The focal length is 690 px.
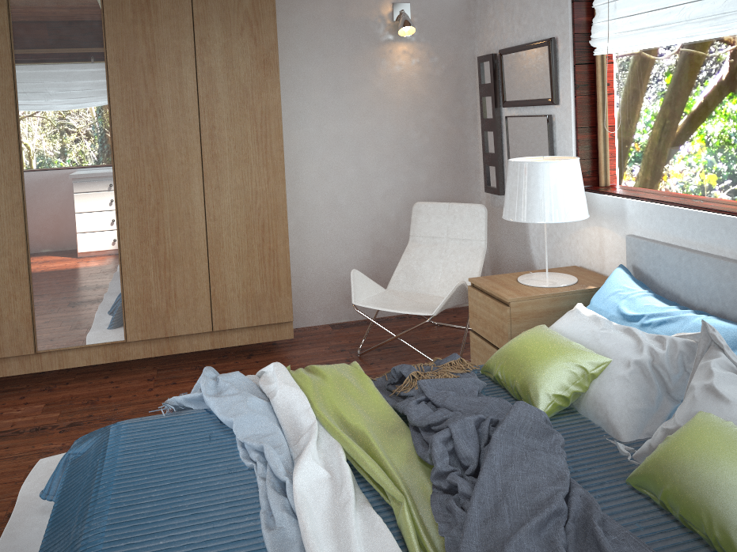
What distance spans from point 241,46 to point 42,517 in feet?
7.54

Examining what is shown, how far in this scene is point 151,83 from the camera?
11.4 feet

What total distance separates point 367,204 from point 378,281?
519 mm

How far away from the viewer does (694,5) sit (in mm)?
2693

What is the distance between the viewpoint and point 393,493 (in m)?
1.90

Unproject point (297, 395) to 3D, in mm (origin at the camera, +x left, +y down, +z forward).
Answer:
(246, 403, 2497)

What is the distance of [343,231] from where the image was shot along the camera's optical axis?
4.53 meters

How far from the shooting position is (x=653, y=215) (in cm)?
302

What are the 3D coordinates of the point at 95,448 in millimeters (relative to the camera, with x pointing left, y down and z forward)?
(920, 571, 2463)

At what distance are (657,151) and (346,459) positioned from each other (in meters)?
2.03

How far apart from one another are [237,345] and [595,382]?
2436 mm

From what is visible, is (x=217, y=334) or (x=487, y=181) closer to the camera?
(x=217, y=334)

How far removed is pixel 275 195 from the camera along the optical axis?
3.76m

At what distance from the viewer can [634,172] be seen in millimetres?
3311

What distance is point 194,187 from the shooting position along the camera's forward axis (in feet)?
11.9

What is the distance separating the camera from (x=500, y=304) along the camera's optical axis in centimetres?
316

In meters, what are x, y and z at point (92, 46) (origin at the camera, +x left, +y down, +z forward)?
(1.40, -1.16, 3.36)

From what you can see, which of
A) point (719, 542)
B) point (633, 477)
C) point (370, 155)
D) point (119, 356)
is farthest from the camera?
point (370, 155)

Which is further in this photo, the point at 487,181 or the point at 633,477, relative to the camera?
the point at 487,181

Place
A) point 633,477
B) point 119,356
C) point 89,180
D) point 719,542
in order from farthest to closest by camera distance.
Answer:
1. point 119,356
2. point 89,180
3. point 633,477
4. point 719,542

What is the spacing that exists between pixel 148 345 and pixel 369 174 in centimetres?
171

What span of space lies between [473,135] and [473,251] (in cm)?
101

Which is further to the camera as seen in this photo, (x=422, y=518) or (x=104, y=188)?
(x=104, y=188)
